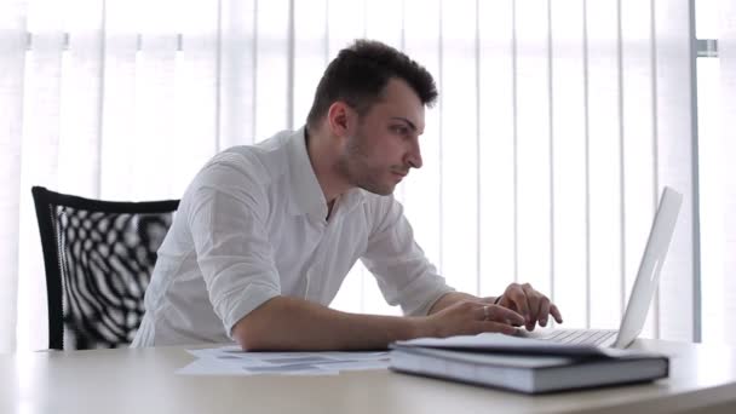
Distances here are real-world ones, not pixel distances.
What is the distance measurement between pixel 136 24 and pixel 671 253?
6.83 feet

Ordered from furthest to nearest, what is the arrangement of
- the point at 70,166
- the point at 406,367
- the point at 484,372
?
the point at 70,166 → the point at 406,367 → the point at 484,372

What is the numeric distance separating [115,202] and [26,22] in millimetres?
1248

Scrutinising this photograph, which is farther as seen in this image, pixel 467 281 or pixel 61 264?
pixel 467 281

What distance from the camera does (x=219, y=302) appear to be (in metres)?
1.30

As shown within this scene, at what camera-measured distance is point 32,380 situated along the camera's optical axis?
84 cm

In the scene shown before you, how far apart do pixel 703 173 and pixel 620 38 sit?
60cm

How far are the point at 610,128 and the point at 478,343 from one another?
2354 mm

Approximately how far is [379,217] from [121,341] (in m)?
0.64

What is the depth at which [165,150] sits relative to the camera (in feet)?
8.98

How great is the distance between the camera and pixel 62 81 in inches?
107

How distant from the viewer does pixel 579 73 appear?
2.94m

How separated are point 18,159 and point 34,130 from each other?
4.3 inches

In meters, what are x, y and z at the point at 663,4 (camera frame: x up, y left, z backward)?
(0.76, -1.11, -2.99)

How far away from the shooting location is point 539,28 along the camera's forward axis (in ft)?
9.62

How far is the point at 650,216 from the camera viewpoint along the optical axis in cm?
293

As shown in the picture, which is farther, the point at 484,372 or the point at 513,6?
the point at 513,6

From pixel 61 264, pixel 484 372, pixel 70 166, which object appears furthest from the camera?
pixel 70 166

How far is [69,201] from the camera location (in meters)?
1.71

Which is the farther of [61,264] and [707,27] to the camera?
[707,27]

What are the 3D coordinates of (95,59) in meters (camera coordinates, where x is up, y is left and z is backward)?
(0.50, 0.93, -2.72)

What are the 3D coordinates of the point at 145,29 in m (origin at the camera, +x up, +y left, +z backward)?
(0.61, 0.77, -2.76)

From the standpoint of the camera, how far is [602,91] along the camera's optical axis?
9.68ft
